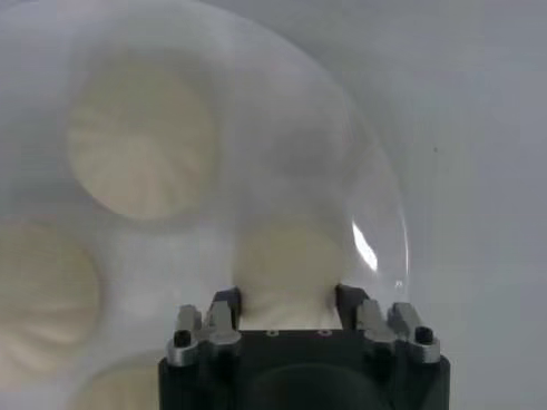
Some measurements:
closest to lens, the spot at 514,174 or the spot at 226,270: The spot at 226,270
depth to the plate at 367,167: 23.0 centimeters
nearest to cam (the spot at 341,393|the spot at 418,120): The spot at 341,393
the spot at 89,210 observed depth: 20.3 centimeters
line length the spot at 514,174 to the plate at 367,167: 15.5 centimeters
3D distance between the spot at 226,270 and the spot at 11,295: 11.5 centimeters
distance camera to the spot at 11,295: 18.5 centimeters
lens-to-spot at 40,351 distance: 19.0 centimeters
